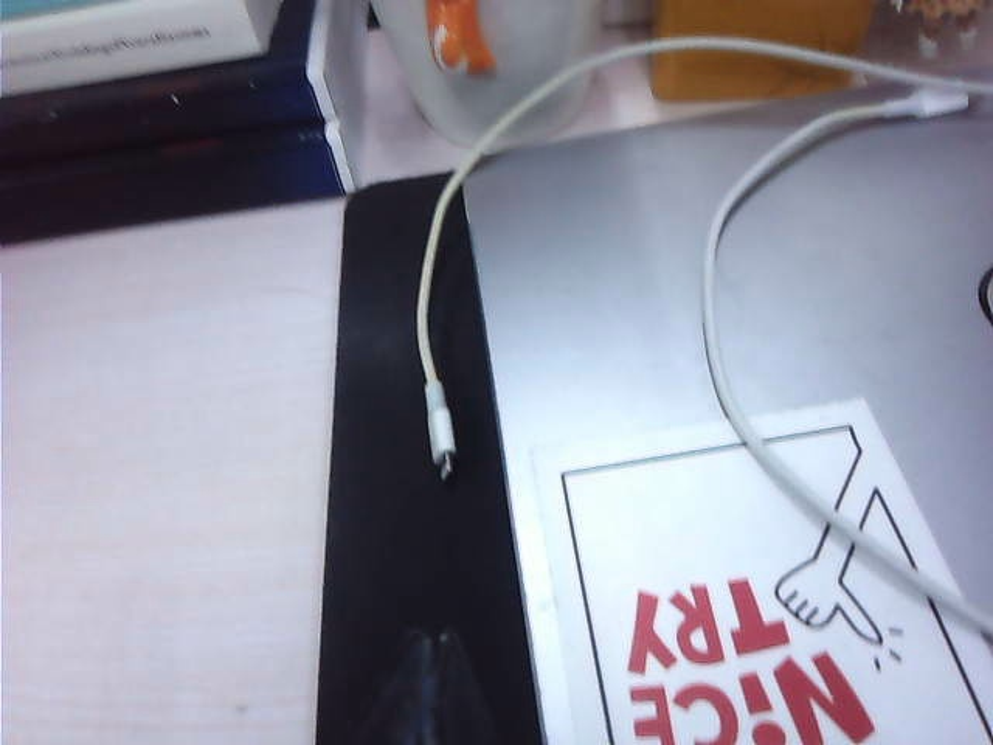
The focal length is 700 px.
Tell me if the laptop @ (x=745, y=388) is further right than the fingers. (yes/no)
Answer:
yes
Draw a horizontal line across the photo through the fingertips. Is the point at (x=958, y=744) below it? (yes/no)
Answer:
Yes.
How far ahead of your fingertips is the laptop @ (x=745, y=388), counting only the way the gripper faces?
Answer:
Approximately 10.5 centimeters.
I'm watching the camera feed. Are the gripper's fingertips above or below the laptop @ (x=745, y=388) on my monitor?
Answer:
Below.
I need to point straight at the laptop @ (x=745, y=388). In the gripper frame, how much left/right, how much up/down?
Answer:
Right 7.4 centimeters, down 2.6 centimeters.
